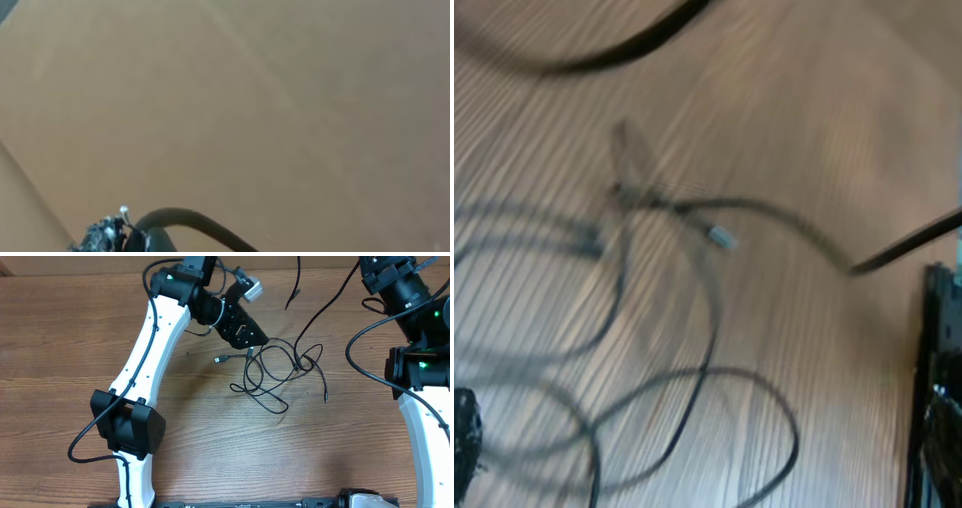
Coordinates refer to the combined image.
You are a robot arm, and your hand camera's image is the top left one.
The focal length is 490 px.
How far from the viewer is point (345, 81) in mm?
490

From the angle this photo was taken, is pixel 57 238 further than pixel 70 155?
Yes

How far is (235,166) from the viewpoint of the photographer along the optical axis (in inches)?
25.18

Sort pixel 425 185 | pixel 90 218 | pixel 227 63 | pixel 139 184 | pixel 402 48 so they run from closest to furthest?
1. pixel 402 48
2. pixel 425 185
3. pixel 227 63
4. pixel 139 184
5. pixel 90 218

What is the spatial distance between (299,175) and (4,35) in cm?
54.4

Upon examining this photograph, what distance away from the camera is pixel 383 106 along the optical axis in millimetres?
485

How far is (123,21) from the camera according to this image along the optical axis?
0.601m

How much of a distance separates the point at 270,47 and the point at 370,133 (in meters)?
0.129

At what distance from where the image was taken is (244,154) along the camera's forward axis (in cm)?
61.9

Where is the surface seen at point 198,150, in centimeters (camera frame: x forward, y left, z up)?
(66.4, 3.8, -3.3)

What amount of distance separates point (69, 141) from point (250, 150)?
386 mm

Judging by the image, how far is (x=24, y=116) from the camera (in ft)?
2.957

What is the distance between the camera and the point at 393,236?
569 millimetres

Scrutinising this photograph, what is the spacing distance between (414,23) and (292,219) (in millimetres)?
302

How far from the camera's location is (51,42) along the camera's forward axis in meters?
0.713

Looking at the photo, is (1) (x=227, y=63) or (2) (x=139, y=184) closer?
(1) (x=227, y=63)

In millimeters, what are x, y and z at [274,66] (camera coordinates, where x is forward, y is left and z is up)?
(522, -50, 64)

